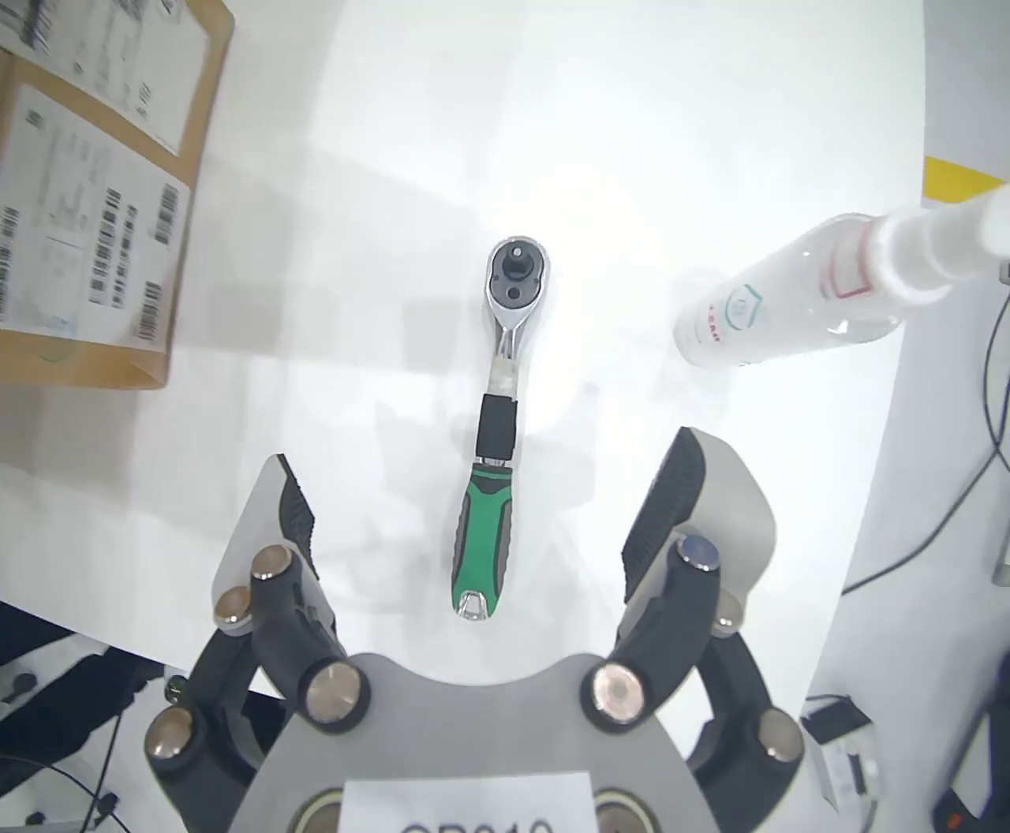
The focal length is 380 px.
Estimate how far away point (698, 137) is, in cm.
19.6
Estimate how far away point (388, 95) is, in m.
0.207
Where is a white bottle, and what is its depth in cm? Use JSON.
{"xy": [847, 282], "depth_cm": 9.8}
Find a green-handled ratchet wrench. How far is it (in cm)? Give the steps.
Pixel: (517, 264)
Endpoints: (476, 620), (521, 237)
Span in pixels = sqrt((521 - 476)^2 + (620 - 237)^2) = 386 px
True span ≈ 20.1 cm
Distance = focal length * true span / span in pixels = 380 * 20.1 / 386 = 19.8 cm
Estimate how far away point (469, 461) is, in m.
0.221
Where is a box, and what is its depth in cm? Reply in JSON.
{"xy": [106, 87], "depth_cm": 16.0}
